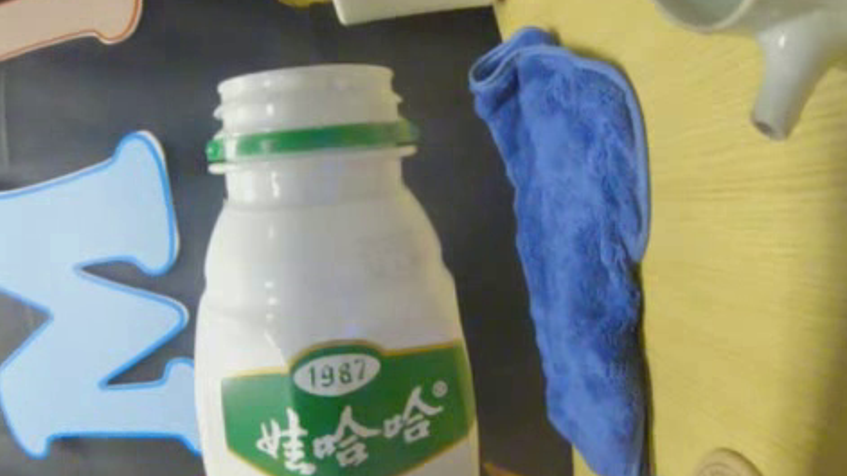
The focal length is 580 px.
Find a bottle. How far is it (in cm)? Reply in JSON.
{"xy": [333, 383], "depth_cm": 9.3}
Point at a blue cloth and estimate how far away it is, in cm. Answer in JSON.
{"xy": [558, 105], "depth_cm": 38.8}
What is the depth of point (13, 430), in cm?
63.2
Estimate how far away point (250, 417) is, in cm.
9.8
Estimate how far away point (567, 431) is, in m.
0.435
